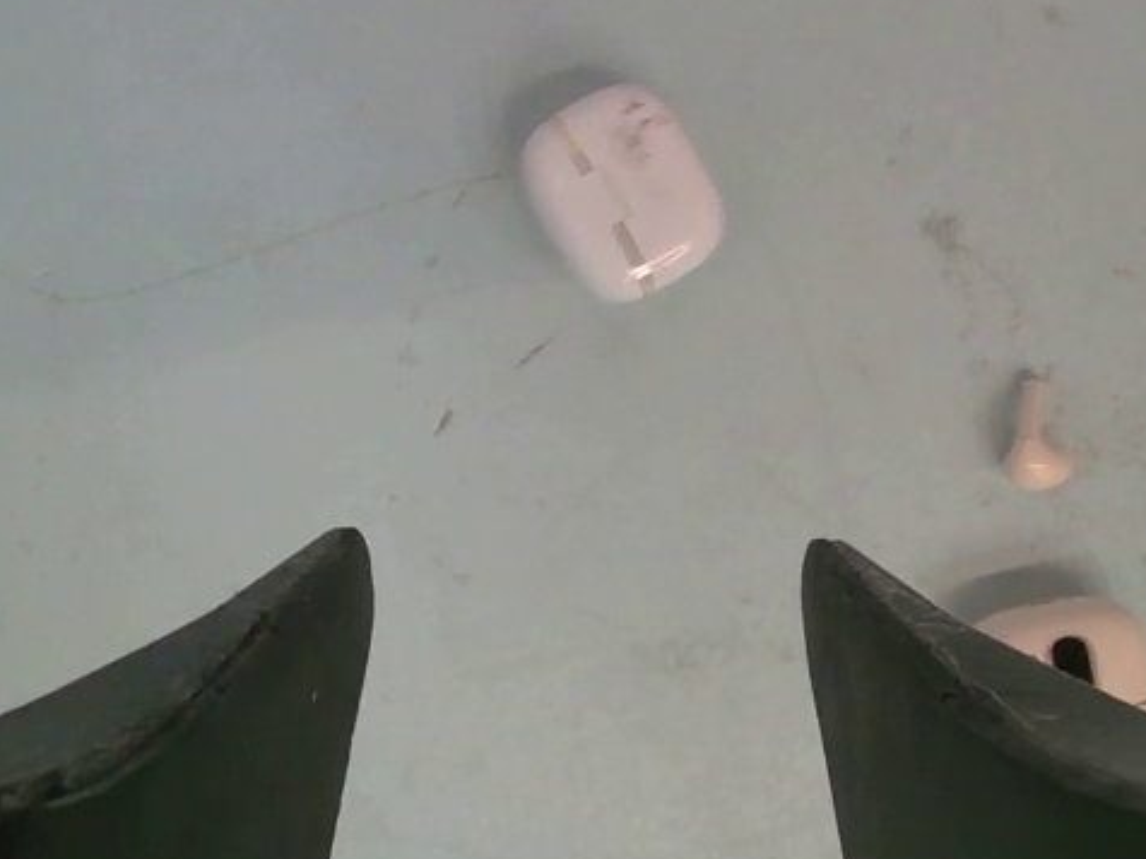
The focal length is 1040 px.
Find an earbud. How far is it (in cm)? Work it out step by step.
Position in the image: (1036, 463)
Edges: (1019, 399), (1046, 489)
Apparent size = √((1046 − 1019)² + (489 − 399)²) = 94 px
True size ≈ 2.6 cm
Distance = focal length × true size ÷ apparent size = 1040 × 2.6 ÷ 94 = 28.8 cm
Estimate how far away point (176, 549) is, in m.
0.28
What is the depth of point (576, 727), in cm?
29.4
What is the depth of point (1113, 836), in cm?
6.1
